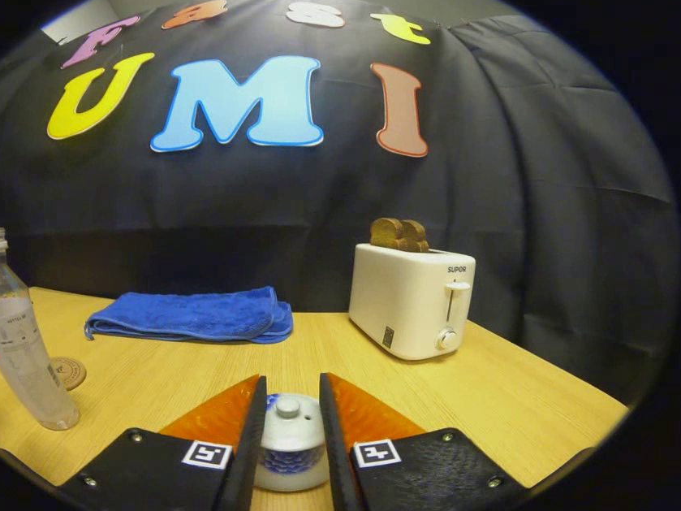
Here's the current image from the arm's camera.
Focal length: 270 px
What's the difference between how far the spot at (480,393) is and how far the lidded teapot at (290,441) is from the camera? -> Roughly 0.152 meters farther from the camera.
